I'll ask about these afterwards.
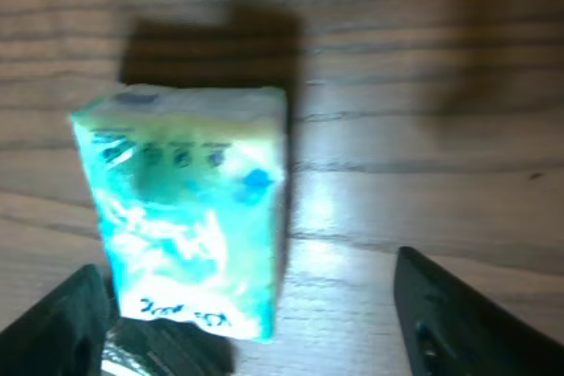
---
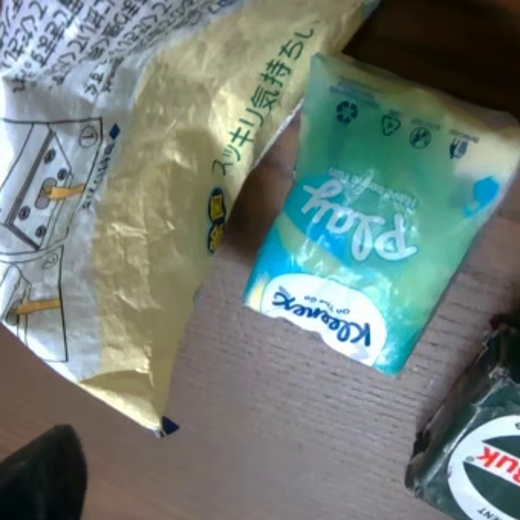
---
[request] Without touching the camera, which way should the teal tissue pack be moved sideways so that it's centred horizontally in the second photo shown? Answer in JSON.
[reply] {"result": "left"}
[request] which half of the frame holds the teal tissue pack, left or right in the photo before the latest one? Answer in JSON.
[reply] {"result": "left"}
